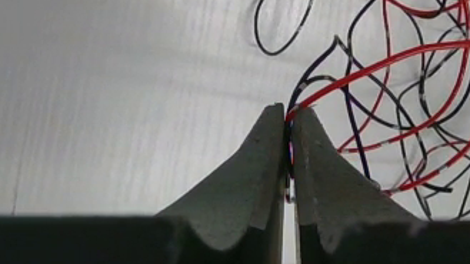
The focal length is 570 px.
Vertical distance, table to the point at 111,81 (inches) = 0.0
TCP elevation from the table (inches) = 4.3
